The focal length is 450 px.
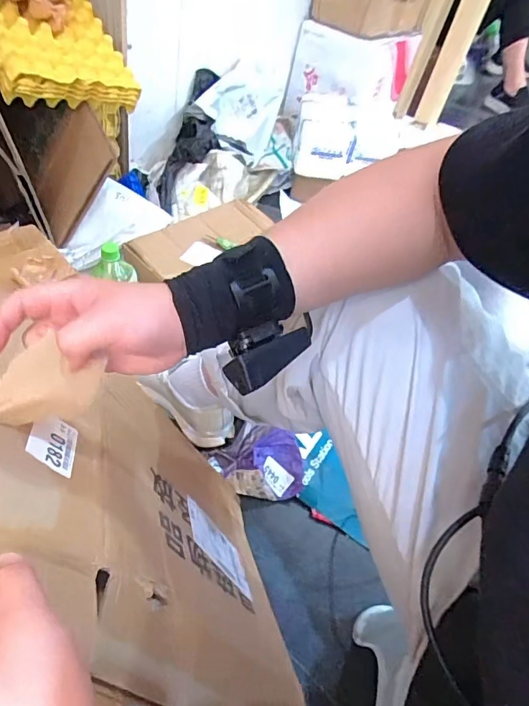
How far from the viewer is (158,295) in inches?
12.41

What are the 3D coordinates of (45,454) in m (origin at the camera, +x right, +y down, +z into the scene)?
(-0.169, 0.080, 0.311)

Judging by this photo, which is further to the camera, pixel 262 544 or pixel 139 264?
pixel 139 264

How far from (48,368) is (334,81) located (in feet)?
4.532

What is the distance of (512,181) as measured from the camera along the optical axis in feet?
1.182

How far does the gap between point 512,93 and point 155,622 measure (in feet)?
8.162

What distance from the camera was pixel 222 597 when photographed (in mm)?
445

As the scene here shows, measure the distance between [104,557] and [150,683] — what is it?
8.9cm

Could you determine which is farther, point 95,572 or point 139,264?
point 139,264

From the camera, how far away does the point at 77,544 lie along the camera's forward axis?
273mm

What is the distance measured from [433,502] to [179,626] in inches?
9.00

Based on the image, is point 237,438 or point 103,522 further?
point 237,438

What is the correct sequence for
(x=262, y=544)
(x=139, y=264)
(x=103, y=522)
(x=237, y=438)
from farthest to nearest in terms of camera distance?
(x=139, y=264)
(x=237, y=438)
(x=262, y=544)
(x=103, y=522)

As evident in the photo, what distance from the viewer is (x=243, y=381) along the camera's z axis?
1.181 ft

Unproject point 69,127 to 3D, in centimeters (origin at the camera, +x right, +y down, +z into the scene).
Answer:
(-44.3, -49.0, 96.9)

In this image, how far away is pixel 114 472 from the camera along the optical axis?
1.227ft

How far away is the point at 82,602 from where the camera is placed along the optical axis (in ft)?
0.824

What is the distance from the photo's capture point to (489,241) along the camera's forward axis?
382 mm

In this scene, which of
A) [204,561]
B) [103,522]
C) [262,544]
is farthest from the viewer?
[262,544]

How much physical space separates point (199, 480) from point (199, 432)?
0.167m

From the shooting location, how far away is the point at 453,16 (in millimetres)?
1457

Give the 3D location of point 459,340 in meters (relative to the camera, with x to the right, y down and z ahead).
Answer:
(0.152, -0.004, 0.403)

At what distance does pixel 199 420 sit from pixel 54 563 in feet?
1.691
